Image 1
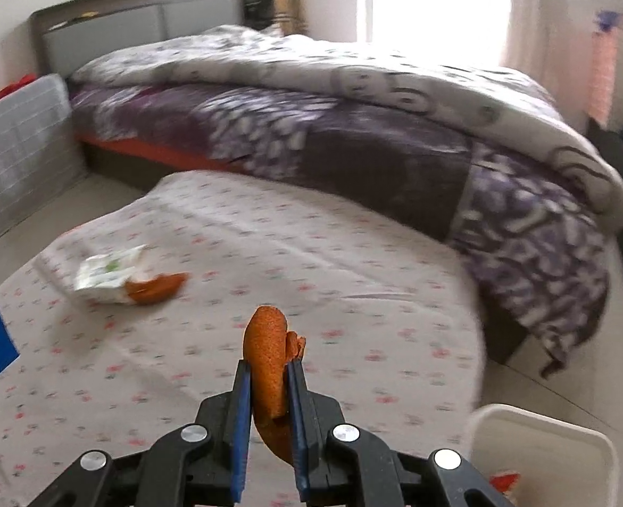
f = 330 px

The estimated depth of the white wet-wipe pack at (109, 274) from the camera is 12.7 in.
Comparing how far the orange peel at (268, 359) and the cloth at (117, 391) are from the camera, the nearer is the orange peel.
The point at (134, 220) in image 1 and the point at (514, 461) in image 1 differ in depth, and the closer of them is the point at (514, 461) in image 1.
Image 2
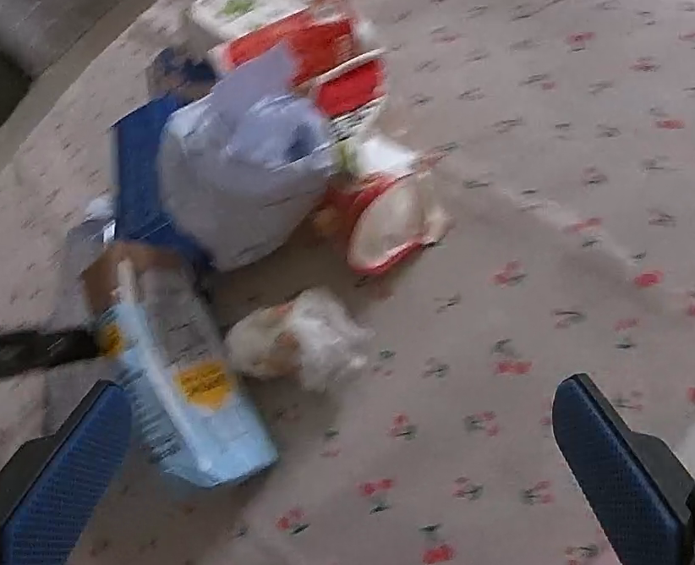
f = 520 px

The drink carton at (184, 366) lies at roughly 8.6 in from the camera.
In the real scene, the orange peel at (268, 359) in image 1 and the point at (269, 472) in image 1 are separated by 6.6 in, point to point.
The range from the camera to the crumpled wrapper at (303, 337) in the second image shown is 8.9 in.
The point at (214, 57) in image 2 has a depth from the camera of 10.6 in.
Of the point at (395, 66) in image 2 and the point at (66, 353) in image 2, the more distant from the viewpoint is the point at (395, 66) in image 2.
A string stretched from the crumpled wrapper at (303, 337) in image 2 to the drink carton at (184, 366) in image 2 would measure 2.1 in.
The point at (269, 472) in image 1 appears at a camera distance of 8.2 in.
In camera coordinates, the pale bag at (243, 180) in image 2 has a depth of 8.1 in.
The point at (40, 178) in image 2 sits 17.2 in from the camera.
